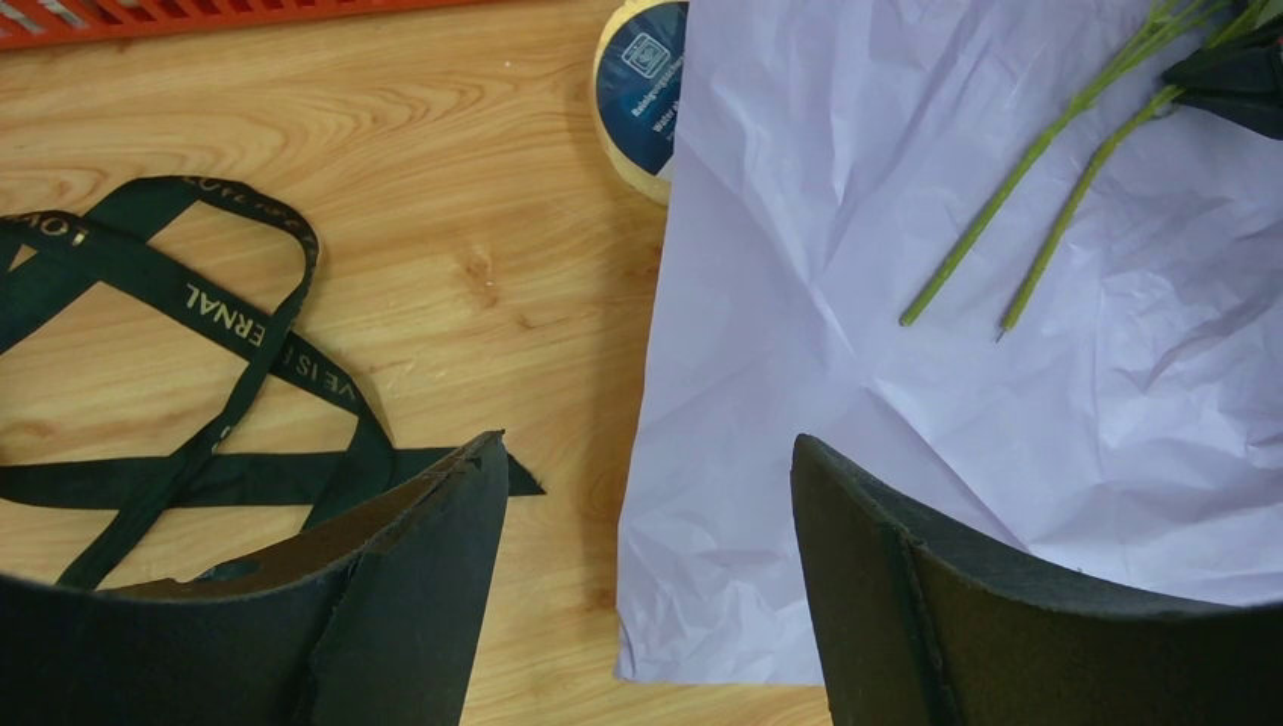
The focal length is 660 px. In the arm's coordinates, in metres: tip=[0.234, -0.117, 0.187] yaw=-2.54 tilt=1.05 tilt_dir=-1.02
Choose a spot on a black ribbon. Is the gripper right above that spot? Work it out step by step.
Black ribbon: at (229, 310)
Spot straight below the gripper: (612, 461)
Error right in the picture ≈ -0.185 m
Error up in the picture ≈ 0.068 m
Picture right, in the arm's axes = (cos(yaw), sin(yaw)) = (cos(-2.54), sin(-2.54)) = (-0.824, -0.566)
Picture up, in the arm's axes = (-sin(yaw), cos(yaw)) = (0.566, -0.824)
Move = error right · picture right + error up · picture up = -0.185 · (-0.824, -0.566) + 0.068 · (0.566, -0.824) = (0.191, 0.049) m
Goal = tip + move = (0.234, -0.117) + (0.191, 0.049) = (0.425, -0.068) m
Distance to move = √(0.191² + 0.049²) = 0.197 m
Lined up (within 0.02 m)? 0.197 ≥ 0.02, so no
